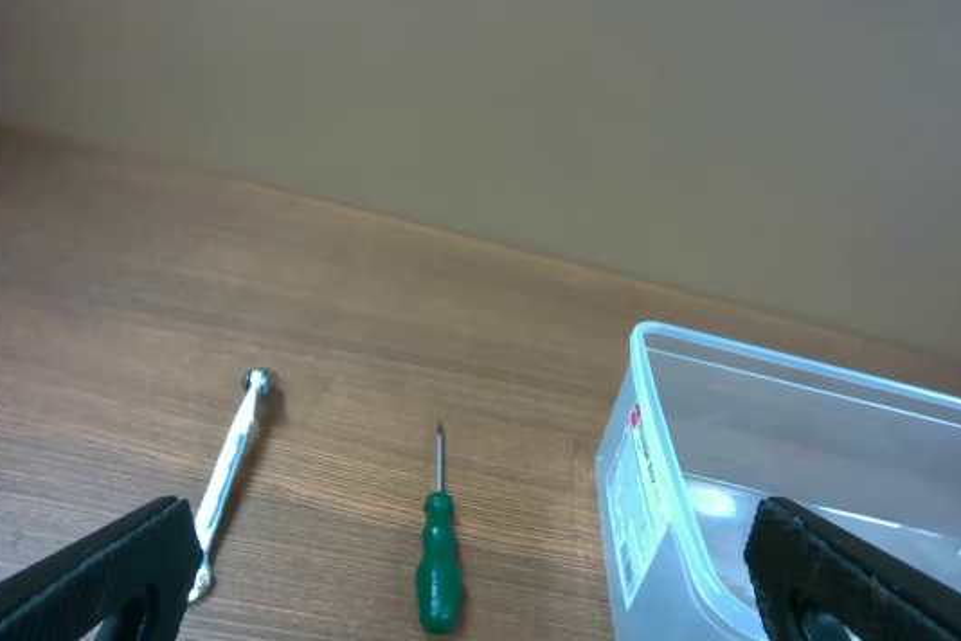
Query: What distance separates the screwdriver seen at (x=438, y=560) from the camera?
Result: 26.6 cm
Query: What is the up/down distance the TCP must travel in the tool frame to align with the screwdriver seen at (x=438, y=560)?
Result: down: 14.4 cm
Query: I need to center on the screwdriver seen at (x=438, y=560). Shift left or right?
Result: left
